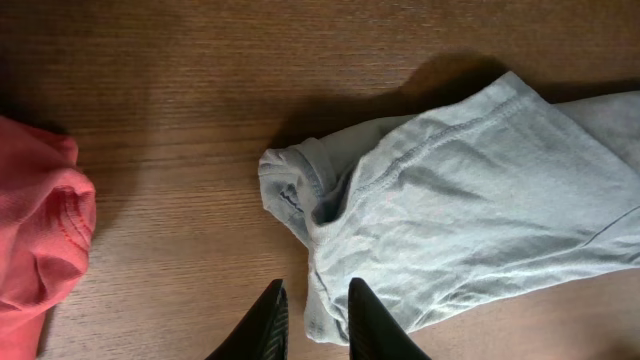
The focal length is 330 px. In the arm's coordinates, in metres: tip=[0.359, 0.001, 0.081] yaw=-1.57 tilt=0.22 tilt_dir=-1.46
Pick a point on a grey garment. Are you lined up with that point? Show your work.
Grey garment: at (463, 203)
Where the gripper would land: (285, 180)
Error right in the picture ≈ 0.104 m
Error up in the picture ≈ -0.022 m
Picture right, in the arm's axes = (cos(yaw), sin(yaw)) = (cos(-1.57), sin(-1.57)) = (0.001, -1.000)
Picture up, in the arm's axes = (-sin(yaw), cos(yaw)) = (1.000, 0.001)
Move = error right × picture right + error up × picture up = 0.104 × (0.001, -1.000) + (-0.022) × (1.000, 0.001) = (-0.022, -0.104) m
Goal = tip + move = (0.359, 0.001) + (-0.022, -0.104) = (0.337, -0.103) m
Distance to move = √((-0.022)² + (-0.104)²) = 0.106 m
Lined up (within 0.02 m)? 0.106 ≥ 0.02, so no
